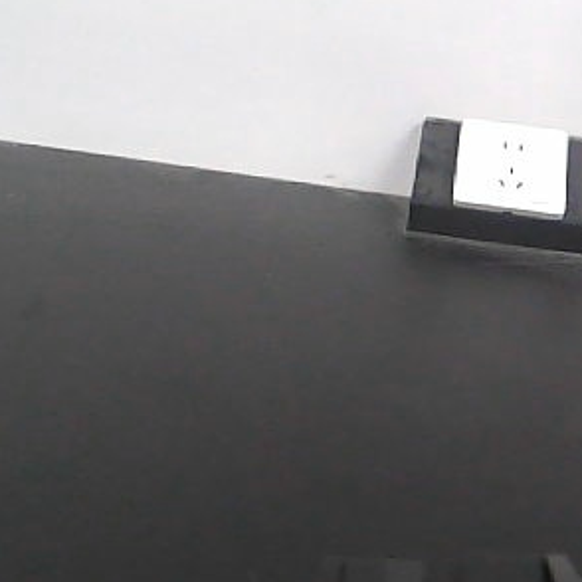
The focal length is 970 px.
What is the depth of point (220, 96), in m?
0.802
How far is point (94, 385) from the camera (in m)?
0.488
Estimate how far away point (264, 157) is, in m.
0.825
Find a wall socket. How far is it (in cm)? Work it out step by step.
Location: (509, 167)
Endpoints: (456, 161), (567, 175)
Span in pixels = √((567 - 456)² + (175 - 161)²) = 112 px
Physical span ≈ 8.9 cm
Depth = focal length × physical span / span in pixels = 970 × 8.9 / 112 = 77.1 cm
